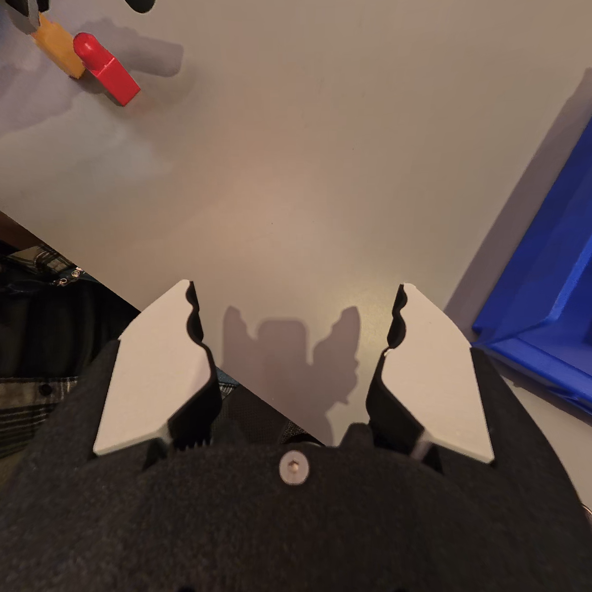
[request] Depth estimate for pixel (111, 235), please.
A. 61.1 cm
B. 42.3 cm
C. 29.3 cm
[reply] C
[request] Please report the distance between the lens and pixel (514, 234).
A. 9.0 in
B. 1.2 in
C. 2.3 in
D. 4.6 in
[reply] A
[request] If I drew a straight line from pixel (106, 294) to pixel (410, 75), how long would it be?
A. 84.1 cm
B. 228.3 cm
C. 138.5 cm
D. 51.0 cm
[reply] D
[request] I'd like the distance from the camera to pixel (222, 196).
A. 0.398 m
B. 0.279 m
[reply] B
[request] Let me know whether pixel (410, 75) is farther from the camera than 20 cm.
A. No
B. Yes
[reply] B
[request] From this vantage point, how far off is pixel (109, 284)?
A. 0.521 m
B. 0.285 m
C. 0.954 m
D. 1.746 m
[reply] B
